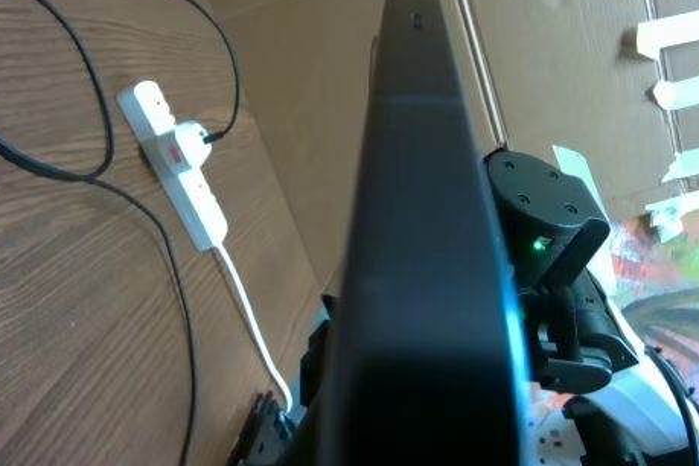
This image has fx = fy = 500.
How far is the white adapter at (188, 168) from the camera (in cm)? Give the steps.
Real size ≈ 20.4 cm
Edges: (143, 81), (225, 237)
Size in the image = √((225 - 143)² + (237 - 81)²) = 176 px
Depth = focal length · real size / size in the image = 500 · 20.4 / 176 = 58.0 cm
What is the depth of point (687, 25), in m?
0.840
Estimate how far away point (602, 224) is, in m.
0.250
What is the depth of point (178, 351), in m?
0.503
